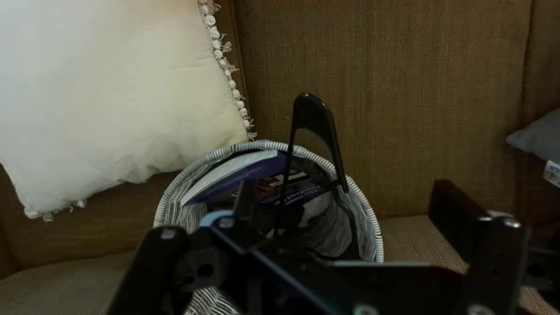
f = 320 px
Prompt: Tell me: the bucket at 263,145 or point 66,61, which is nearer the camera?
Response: The bucket at 263,145.

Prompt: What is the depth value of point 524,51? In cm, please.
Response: 58.7 centimetres.

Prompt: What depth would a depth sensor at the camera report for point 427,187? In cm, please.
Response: 63.3 centimetres.

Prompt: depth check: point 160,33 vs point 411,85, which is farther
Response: Point 411,85.

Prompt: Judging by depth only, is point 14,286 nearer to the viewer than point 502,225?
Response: No.

